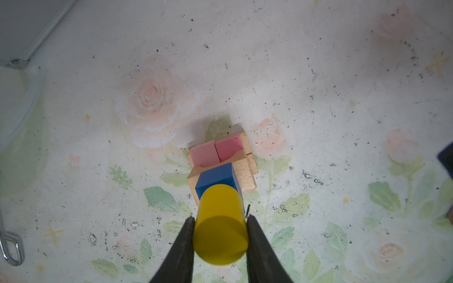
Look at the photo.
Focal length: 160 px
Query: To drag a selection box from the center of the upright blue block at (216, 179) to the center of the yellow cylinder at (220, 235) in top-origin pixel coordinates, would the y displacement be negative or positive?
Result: positive
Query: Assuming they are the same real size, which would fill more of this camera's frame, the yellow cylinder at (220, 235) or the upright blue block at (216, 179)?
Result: the yellow cylinder
